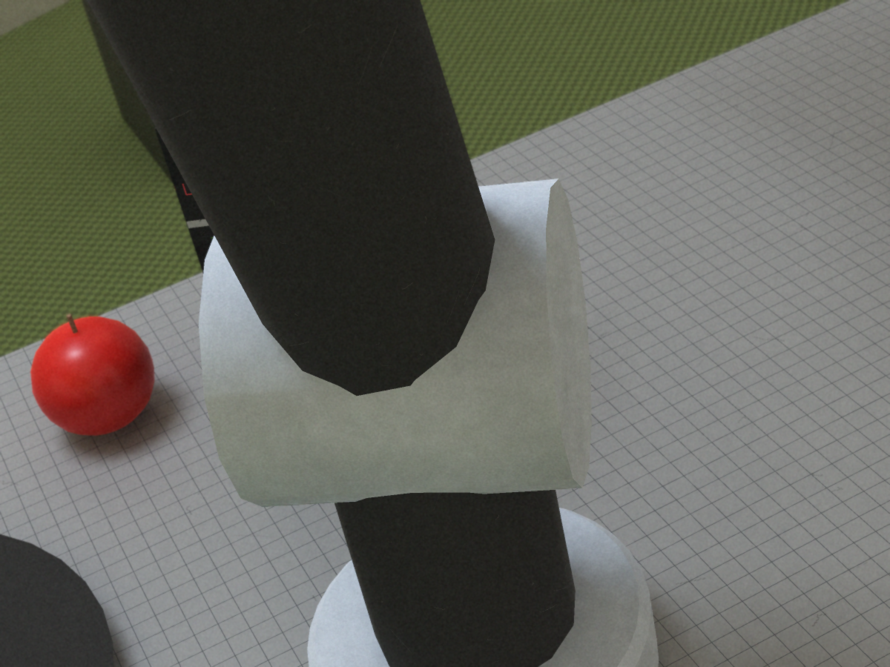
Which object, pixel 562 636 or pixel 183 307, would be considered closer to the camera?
pixel 562 636

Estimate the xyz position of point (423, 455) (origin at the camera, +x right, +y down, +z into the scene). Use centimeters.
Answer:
(-0.7, 3.8, 51.5)

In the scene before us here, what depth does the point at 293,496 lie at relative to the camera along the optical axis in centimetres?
54.2

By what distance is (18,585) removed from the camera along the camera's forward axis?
72.6 cm

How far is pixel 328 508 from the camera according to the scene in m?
0.75

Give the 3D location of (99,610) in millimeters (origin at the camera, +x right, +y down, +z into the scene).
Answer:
(-148, 118, 697)

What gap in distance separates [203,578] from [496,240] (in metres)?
0.29

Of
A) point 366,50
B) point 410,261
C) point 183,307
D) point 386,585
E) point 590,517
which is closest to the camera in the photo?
point 366,50

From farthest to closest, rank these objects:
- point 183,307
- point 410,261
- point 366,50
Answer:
point 183,307 > point 410,261 > point 366,50

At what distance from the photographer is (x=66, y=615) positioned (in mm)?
702

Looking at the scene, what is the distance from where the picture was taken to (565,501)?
723 millimetres

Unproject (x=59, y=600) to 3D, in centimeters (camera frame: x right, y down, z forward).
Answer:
(-16.8, 11.6, 71.0)

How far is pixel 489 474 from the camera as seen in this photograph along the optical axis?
52.1cm

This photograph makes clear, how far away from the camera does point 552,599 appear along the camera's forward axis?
59.7 cm

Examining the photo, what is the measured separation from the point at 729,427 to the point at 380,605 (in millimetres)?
221

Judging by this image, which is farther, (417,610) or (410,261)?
(417,610)

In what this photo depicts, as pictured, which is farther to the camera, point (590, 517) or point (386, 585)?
point (590, 517)

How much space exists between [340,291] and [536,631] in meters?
0.19

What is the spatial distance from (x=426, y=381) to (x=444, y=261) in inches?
1.83

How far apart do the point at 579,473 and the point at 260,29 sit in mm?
216

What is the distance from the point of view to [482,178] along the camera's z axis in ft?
3.13

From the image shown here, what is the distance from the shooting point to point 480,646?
1.924 ft

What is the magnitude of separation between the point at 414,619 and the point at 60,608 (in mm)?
200
